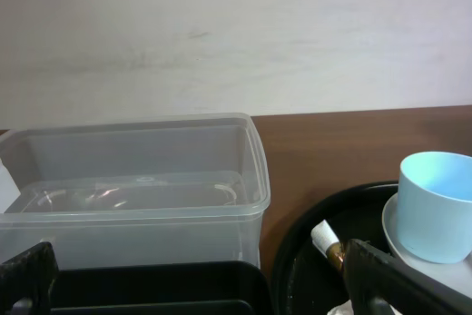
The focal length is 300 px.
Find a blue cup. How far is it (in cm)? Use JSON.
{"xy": [434, 202], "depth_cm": 24.1}
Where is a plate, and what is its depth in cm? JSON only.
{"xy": [467, 275], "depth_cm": 26.3}
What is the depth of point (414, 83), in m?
0.58
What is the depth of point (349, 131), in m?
0.54
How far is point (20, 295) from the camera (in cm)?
7.7
